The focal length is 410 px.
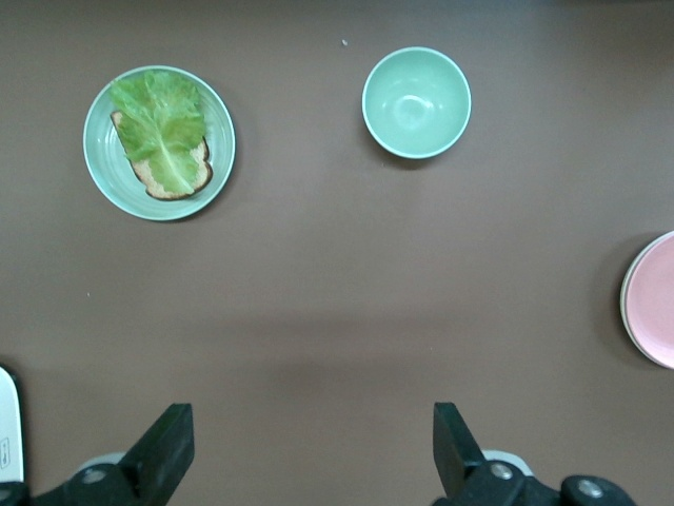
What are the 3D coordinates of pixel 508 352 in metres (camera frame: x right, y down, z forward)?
(0.236, 0.134, 0.572)

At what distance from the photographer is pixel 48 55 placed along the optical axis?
1.812ft

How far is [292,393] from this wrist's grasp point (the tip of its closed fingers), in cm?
43.5

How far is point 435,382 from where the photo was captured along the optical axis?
0.574 meters

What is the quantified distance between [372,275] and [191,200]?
26.8 centimetres

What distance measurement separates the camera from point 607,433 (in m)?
0.577

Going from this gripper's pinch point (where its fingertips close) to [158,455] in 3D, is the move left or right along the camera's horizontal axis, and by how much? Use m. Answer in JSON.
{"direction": "left", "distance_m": 0.044}

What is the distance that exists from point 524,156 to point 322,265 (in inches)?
12.41

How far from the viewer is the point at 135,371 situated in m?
0.575

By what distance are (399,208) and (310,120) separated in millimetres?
171

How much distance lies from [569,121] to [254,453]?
0.639 m

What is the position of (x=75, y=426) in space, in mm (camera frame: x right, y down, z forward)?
(-380, 242, 580)

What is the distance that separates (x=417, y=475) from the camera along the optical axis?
22.88 inches

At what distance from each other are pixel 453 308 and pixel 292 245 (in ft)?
0.789

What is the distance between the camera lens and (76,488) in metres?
0.099

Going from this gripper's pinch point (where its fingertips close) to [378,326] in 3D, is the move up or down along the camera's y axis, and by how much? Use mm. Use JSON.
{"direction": "down", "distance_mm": 33}

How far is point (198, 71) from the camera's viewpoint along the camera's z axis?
0.553 m

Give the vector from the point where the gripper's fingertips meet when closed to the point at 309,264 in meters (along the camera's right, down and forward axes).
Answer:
(-0.033, -0.053, 0.402)

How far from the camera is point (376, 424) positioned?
0.577 metres

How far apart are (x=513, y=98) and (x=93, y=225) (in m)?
0.605

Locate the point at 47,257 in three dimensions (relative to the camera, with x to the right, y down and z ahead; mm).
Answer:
(-410, 0, 567)

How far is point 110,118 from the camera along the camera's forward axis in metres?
0.544
